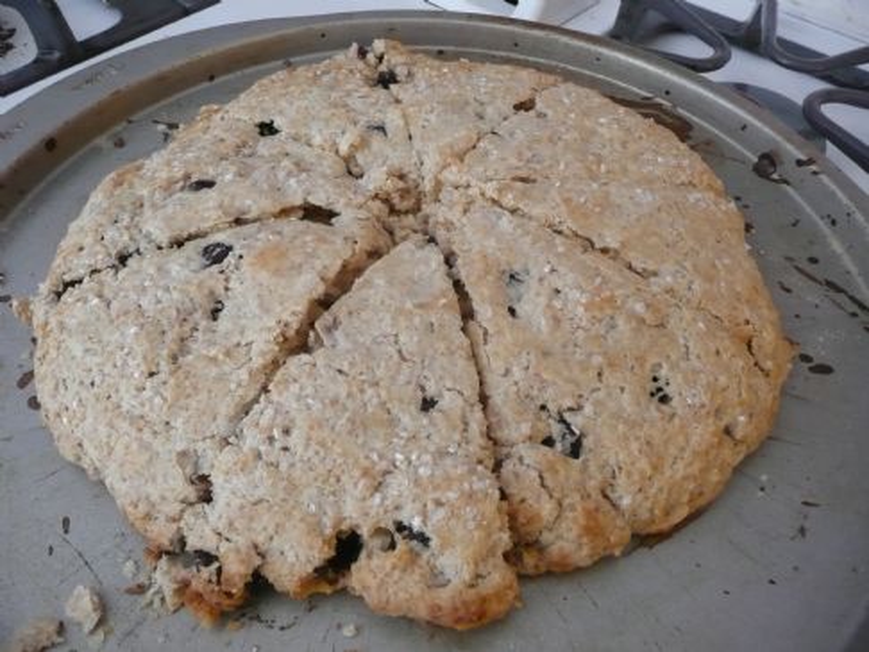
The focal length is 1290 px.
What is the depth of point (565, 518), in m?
0.39
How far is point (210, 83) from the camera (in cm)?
56.1
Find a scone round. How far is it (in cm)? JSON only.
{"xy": [404, 336], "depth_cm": 41.2}
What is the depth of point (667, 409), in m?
0.41
